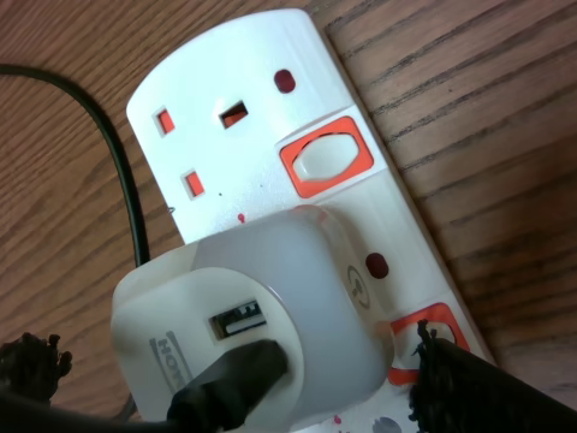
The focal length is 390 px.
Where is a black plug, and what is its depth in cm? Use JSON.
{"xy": [213, 404], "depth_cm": 6.1}
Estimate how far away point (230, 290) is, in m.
0.082
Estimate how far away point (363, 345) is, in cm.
7.5
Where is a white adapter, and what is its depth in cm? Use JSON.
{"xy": [269, 282], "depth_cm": 7.7}
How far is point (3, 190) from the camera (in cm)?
20.9
